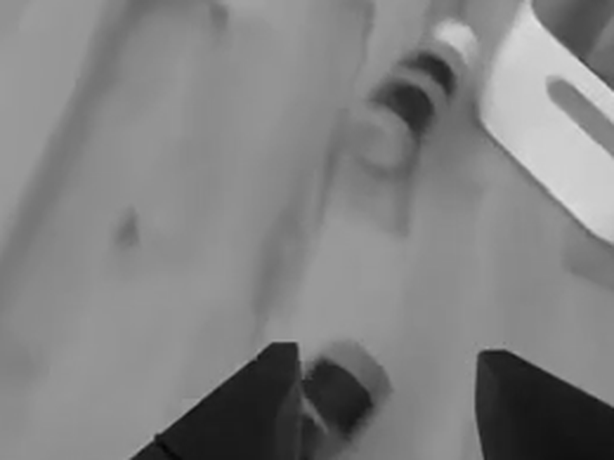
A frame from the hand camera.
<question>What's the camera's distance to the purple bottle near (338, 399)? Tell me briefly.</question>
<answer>Roughly 30 cm.</answer>
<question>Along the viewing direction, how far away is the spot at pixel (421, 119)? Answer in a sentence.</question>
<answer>I'd estimate 39 cm.</answer>
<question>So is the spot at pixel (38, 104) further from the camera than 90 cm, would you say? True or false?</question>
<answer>False</answer>
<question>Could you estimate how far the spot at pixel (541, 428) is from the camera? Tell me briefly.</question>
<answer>About 8 cm from the camera.</answer>
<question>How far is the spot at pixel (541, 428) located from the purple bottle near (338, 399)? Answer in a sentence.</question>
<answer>It's about 22 cm.</answer>
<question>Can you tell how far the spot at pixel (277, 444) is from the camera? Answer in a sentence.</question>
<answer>The camera is 8 cm from the spot at pixel (277, 444).</answer>
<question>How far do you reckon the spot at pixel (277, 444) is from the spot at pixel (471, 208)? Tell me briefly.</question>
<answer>34 cm or so.</answer>
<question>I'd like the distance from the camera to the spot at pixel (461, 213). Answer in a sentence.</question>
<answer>The spot at pixel (461, 213) sits about 40 cm away.</answer>
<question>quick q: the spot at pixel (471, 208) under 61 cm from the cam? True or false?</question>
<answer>True</answer>
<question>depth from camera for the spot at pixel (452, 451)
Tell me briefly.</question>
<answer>Maybe 33 cm.</answer>
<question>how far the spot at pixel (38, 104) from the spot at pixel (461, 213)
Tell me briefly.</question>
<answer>Close to 22 cm.</answer>
